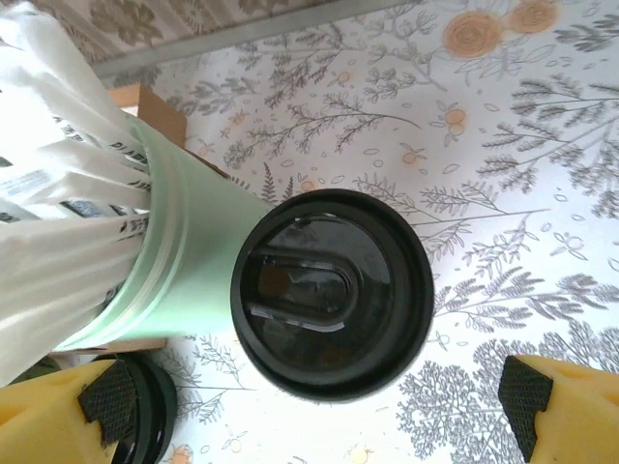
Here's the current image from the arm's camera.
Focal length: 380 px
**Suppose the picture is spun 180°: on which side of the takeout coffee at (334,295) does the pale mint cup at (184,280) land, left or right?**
right

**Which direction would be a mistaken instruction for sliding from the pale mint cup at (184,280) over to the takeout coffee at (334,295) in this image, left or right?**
left

